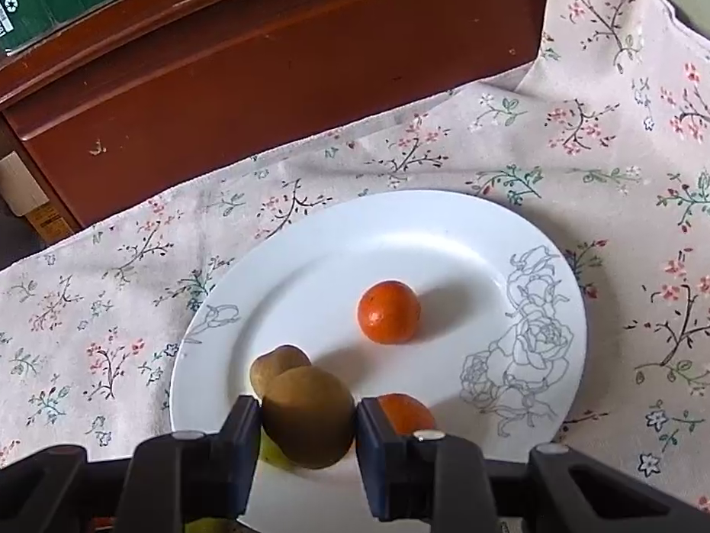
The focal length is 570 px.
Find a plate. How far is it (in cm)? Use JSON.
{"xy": [312, 266], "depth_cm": 32.4}
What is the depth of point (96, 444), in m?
0.299
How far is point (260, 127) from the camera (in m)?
0.408
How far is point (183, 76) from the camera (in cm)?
37.4
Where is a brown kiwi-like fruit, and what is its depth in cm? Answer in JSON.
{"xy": [307, 415], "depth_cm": 13.5}
